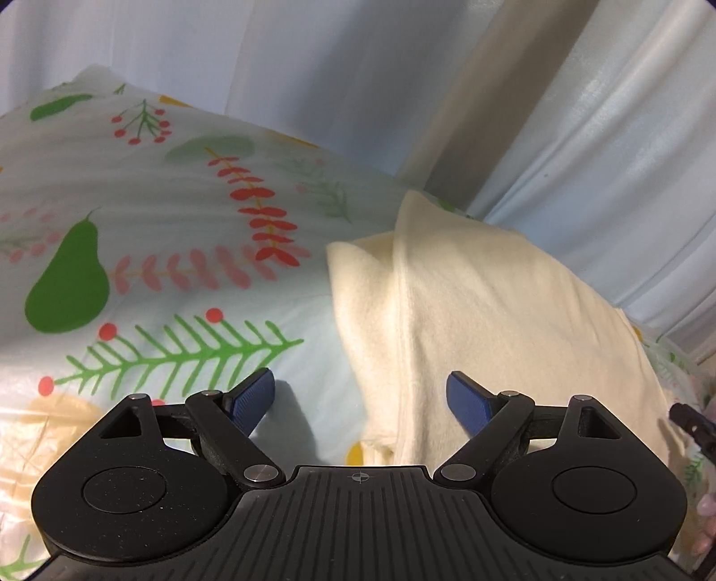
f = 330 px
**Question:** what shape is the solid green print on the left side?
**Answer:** it's shaped like a pear, round at the bottom and narrower at the top.

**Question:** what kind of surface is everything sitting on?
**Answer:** a pale sheet with a plant print

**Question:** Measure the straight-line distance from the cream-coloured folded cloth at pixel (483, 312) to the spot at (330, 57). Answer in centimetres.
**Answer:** 28.1

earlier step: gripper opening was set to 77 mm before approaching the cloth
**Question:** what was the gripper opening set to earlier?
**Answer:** 77 mm

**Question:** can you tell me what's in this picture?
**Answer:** a black gripper with blue-tinted fingertips is reaching toward a folded cream cloth on a patterned sheet, with white fabric hanging behind it.

